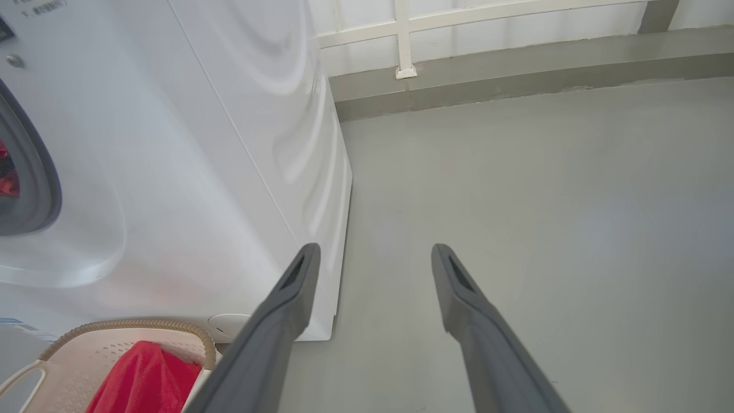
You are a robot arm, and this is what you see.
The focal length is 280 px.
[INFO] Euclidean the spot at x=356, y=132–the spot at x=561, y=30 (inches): 34.5
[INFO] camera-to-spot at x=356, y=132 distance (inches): 38.9
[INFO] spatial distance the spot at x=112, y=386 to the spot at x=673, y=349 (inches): 30.9
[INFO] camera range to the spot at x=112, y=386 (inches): 14.7
